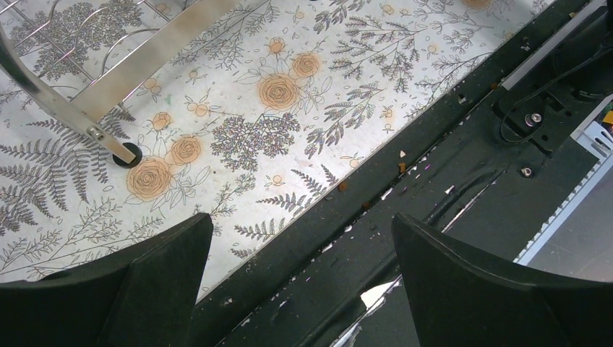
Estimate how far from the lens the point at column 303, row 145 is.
295 mm.

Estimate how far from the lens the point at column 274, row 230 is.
272 mm.

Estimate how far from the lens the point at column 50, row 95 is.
182 mm.

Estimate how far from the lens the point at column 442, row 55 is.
332 mm.

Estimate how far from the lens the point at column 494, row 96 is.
318 mm.

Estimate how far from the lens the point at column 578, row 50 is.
293 mm.

